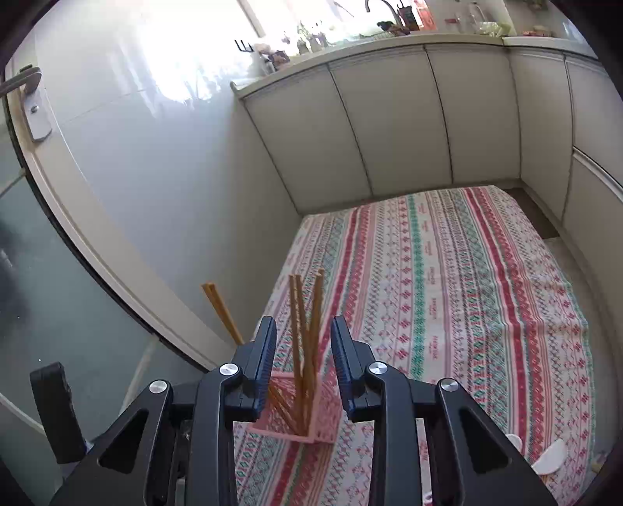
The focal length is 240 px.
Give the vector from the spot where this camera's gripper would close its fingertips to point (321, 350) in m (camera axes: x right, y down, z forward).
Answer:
(0.027, 0.103, 0.235)

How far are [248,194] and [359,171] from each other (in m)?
0.512

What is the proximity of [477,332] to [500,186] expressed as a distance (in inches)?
40.82

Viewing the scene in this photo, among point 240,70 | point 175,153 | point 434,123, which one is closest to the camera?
point 175,153

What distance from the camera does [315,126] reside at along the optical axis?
0.904m

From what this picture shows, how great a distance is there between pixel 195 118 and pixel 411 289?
2.591 feet

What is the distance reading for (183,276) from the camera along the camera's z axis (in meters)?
0.566

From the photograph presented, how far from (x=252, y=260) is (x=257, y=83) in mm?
757

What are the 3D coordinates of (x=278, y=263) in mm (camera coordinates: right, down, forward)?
(-112, 3, 1019)

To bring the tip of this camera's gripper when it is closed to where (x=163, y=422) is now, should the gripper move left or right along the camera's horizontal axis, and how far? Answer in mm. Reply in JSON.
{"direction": "left", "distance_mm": 45}

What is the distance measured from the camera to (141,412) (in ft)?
0.173

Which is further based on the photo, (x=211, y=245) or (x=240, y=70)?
(x=240, y=70)

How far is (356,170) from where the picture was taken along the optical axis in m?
1.016

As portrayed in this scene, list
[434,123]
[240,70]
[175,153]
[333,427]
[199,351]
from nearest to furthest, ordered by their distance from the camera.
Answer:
[333,427] < [199,351] < [175,153] < [434,123] < [240,70]

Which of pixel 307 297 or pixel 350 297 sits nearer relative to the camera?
pixel 350 297

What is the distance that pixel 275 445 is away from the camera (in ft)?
0.887

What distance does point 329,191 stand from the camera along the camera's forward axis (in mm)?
1131

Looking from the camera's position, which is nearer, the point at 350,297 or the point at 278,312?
the point at 350,297

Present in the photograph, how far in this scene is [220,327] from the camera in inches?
25.96

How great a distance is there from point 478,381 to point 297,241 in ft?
1.677

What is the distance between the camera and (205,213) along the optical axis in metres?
0.663

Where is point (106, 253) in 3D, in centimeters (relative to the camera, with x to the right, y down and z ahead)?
(-30.5, -1.5, 27.6)

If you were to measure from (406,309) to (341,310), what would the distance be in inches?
4.51

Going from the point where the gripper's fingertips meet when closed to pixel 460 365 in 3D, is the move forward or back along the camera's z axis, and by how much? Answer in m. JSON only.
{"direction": "forward", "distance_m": 0.125}

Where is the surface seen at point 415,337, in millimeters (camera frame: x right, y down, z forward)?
(169, 113, 323)

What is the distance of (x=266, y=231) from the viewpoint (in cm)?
96.6

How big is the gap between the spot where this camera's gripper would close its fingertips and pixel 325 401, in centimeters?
17.7
